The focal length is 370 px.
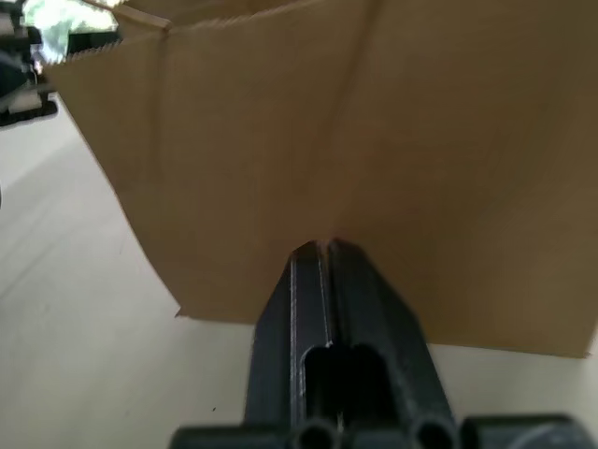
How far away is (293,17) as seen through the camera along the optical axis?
0.073 metres

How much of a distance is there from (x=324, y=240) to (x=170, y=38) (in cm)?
6.2

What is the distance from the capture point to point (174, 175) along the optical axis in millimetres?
111

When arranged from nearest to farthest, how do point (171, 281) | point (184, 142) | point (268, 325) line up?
point (268, 325) → point (184, 142) → point (171, 281)

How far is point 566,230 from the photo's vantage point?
8.4 centimetres

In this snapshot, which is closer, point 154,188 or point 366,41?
point 366,41

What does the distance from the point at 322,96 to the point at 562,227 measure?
6.2 centimetres

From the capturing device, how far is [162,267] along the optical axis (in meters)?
0.143

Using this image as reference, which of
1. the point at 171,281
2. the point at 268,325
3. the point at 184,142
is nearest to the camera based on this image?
the point at 268,325

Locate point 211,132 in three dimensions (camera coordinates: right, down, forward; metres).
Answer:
(-0.022, -0.024, 0.097)

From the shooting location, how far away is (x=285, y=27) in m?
0.075

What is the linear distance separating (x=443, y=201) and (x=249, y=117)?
0.166 feet

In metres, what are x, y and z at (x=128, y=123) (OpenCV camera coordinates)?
(-0.048, -0.029, 0.105)

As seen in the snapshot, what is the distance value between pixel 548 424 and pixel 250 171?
0.262ft

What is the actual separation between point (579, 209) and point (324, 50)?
0.213 ft

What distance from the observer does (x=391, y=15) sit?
0.220 feet

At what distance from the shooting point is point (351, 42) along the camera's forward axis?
0.072 m

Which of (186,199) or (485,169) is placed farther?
(186,199)

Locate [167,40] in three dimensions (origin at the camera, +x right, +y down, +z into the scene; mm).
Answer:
(-29, -43, 84)

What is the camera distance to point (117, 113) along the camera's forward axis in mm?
104

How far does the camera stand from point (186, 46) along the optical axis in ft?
0.276

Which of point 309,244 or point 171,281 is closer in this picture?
point 309,244
